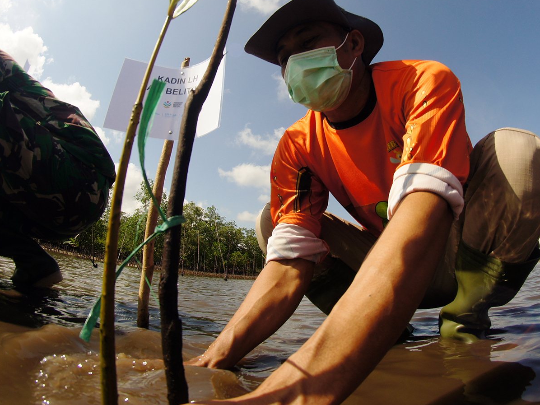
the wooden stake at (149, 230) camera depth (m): 1.4
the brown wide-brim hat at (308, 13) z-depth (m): 1.1
